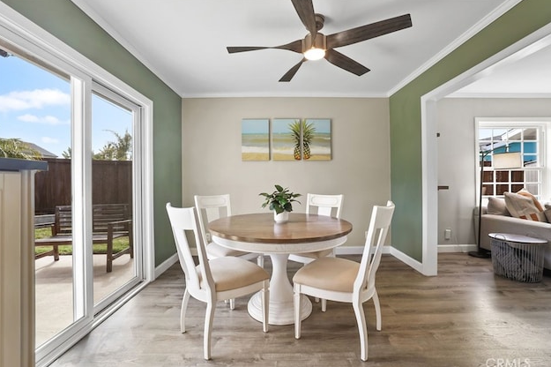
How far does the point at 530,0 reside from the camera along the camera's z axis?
5.32 ft

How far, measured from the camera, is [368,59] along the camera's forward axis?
8.50 feet

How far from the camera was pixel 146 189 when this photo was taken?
2.65 m

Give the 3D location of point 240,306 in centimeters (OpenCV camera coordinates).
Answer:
(-32, 112, 212)

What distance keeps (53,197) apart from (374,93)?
391 centimetres

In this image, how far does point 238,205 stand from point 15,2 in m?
2.77

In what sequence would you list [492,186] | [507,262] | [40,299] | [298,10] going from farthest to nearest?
1. [492,186]
2. [507,262]
3. [40,299]
4. [298,10]

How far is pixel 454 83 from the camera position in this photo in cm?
232

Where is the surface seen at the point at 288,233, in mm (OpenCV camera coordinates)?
(93, 349, 1628)

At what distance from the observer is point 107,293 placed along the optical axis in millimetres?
2193

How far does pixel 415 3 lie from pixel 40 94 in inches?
108

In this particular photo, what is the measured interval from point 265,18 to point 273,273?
2154 mm

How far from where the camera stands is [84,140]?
5.92ft

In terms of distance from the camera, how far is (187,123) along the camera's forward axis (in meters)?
3.54

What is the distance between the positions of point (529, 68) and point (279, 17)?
318 centimetres

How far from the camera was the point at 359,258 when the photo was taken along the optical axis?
131 inches

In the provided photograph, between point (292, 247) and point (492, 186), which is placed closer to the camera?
point (292, 247)

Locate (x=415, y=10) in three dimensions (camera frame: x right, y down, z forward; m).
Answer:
(1.11, -1.37, 1.83)

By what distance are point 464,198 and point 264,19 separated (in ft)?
12.4

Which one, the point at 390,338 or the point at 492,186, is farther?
the point at 492,186

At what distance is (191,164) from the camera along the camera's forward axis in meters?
3.55

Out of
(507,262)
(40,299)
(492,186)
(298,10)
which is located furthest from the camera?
(492,186)

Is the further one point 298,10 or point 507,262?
point 507,262
